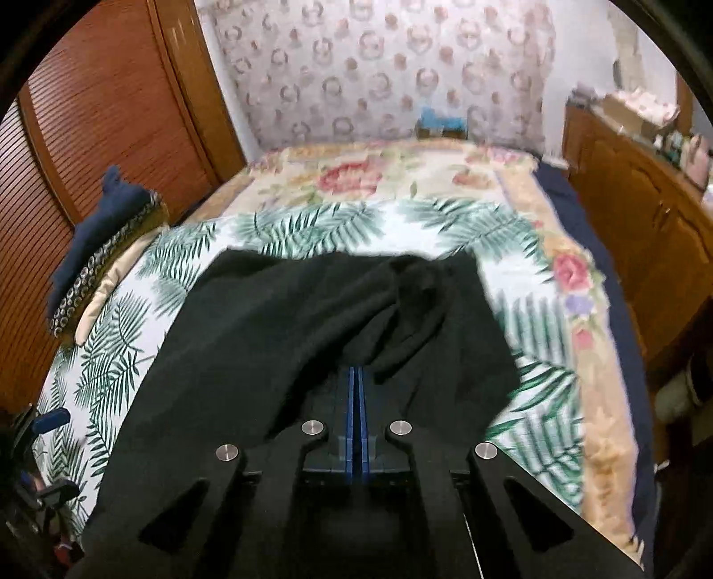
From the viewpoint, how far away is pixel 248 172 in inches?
47.70

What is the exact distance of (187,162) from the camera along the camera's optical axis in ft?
3.362

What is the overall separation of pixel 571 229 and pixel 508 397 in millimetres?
802

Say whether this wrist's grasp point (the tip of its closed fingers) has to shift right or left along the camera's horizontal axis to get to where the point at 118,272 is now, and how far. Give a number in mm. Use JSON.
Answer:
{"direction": "left", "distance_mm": 378}

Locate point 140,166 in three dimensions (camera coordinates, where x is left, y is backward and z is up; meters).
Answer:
(0.853, -0.795, 0.564)

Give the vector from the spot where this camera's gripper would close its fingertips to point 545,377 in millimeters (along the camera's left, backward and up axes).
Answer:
(-128, -22, -11)

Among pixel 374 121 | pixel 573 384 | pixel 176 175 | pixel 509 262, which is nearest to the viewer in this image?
pixel 573 384

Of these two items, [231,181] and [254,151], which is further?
[254,151]

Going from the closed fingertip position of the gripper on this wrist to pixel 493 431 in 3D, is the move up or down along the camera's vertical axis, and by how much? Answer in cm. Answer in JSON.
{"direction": "down", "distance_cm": 3.8}

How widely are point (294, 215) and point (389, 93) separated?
176.1cm

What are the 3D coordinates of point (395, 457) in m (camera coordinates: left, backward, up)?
(-0.012, -0.067, -0.040)

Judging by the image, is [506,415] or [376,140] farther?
[376,140]

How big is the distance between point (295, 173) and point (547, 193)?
3.333 ft

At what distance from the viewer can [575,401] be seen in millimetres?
133

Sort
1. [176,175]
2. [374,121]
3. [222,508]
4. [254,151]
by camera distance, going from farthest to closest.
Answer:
[254,151] > [374,121] > [176,175] > [222,508]

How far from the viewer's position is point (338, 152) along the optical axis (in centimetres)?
119.5

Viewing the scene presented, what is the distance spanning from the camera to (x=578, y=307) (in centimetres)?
46.5

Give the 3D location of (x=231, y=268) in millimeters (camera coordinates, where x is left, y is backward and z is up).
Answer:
(107, -236, 33)

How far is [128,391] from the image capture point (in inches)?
8.77

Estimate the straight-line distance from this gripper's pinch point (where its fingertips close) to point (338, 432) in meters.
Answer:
0.052

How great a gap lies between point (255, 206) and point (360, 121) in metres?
1.289

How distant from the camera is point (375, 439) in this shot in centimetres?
7.5

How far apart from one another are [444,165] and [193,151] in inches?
44.55

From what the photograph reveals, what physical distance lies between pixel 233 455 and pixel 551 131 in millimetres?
2166

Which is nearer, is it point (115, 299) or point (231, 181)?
point (115, 299)

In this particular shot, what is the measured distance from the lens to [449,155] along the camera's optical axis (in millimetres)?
1025

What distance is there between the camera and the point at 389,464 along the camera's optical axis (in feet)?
0.212
